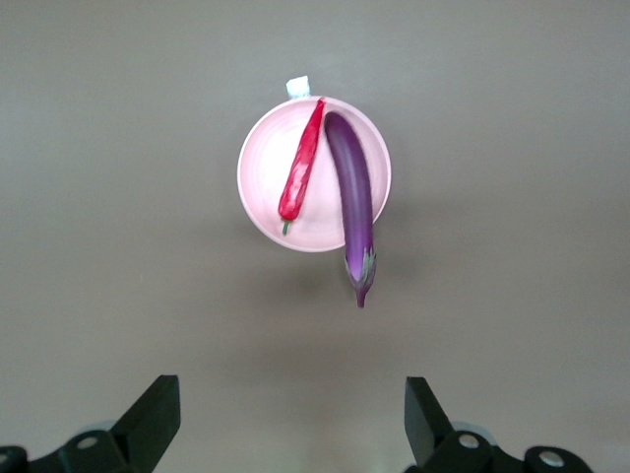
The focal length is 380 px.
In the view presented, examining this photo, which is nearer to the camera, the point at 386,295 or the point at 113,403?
the point at 386,295

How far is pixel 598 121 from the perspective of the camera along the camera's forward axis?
492mm

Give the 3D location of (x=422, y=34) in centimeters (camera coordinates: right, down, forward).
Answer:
(13.1, -25.8, 47.4)

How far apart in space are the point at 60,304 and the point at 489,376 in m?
0.669

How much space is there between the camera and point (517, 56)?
47.7cm

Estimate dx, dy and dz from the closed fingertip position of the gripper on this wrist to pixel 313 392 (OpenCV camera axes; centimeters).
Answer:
(0.3, 17.8, 43.9)

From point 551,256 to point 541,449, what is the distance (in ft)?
1.701

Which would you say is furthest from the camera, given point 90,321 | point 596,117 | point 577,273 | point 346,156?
point 90,321

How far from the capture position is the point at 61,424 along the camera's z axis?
629 millimetres

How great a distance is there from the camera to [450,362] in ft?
1.915

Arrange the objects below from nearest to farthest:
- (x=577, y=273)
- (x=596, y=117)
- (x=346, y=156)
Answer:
(x=346, y=156) < (x=596, y=117) < (x=577, y=273)

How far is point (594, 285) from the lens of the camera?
1.799ft

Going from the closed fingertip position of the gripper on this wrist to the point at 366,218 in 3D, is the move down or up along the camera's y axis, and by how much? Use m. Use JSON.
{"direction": "up", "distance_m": 0.089}

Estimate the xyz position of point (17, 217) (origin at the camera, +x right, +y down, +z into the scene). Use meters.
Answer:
(-0.433, -0.034, 0.544)

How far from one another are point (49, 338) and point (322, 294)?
0.433 meters

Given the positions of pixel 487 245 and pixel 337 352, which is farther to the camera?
pixel 337 352

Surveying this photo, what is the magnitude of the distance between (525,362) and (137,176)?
0.633 metres

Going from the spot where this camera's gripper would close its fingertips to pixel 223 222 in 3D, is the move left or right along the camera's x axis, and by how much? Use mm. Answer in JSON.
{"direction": "left", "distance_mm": 123}

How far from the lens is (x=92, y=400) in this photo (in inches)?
24.27

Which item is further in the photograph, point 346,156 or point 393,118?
point 393,118

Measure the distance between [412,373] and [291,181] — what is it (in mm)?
350

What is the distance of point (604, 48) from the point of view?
1.550 ft

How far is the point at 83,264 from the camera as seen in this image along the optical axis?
0.559 m

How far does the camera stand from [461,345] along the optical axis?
576 millimetres

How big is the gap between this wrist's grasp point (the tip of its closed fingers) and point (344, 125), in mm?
363

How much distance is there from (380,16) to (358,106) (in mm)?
110

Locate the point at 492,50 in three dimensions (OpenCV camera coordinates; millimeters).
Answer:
(220, -239, 476)
